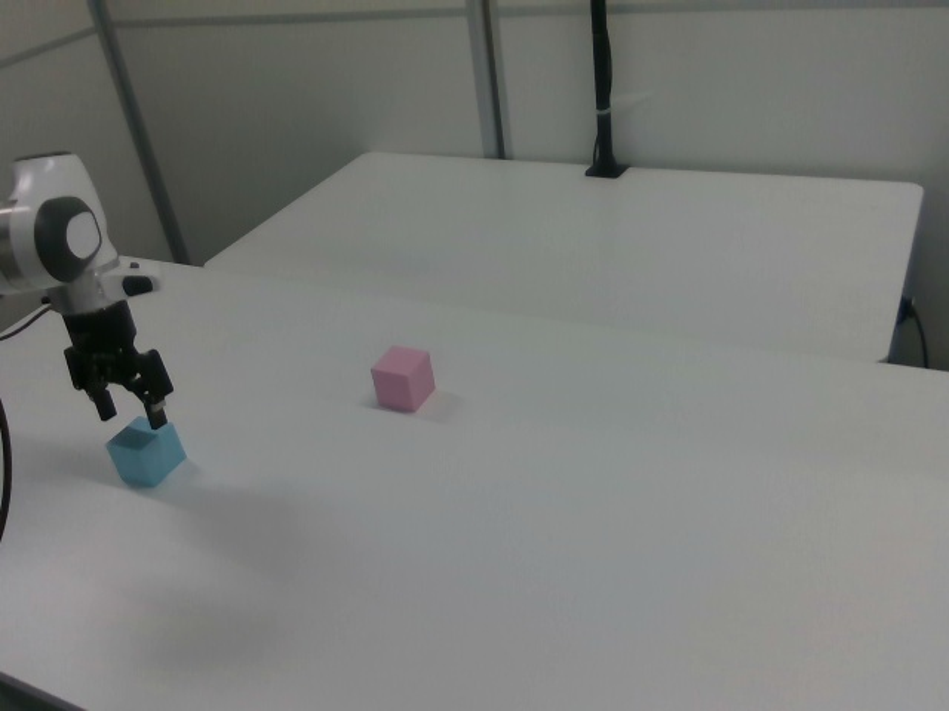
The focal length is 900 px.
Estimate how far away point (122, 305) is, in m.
1.091
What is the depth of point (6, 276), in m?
0.935
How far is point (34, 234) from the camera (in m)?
0.920
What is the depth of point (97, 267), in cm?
104.5
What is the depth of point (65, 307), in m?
1.048
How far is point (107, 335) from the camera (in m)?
1.075
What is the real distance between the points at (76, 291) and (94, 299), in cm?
2.2
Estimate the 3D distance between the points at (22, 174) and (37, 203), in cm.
6.2
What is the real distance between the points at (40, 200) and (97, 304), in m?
0.149
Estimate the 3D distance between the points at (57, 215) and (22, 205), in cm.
3.6
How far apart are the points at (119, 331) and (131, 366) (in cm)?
4.6
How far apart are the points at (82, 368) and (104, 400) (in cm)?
5.1
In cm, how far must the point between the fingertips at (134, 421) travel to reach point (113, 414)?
4.4
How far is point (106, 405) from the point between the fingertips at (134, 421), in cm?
4.7
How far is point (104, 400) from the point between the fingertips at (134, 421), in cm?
5.0
